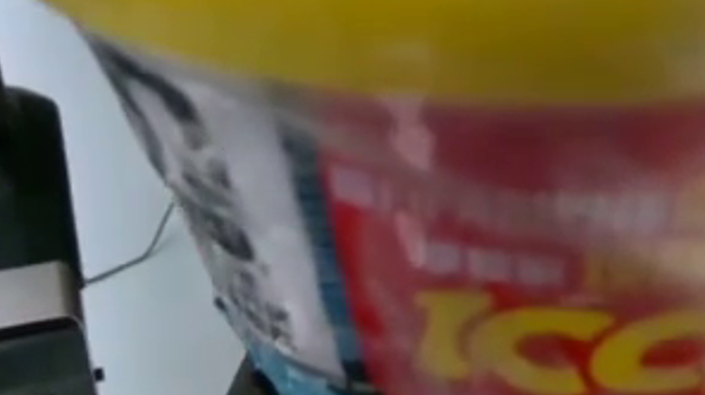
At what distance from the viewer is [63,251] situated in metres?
0.549

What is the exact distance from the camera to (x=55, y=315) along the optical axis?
1.673 feet

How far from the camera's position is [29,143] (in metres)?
0.613

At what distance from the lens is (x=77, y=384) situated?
1.593 ft
